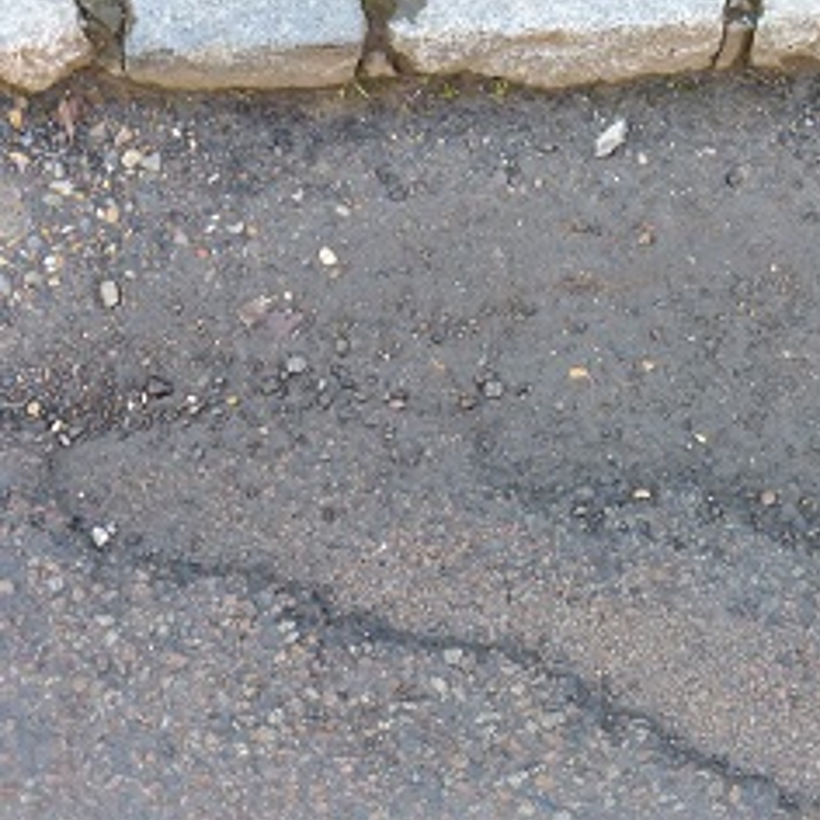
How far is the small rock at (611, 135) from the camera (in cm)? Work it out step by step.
Endpoints: (594, 155), (627, 122)
True size ≈ 3.9 cm
Size in the image = √((627 − 594)² + (155 − 122)²) = 47 px
Focal length ≈ 2010 px
Depth = focal length × true size ÷ size in the image = 2010 × 3.9 ÷ 47 = 166.8 cm
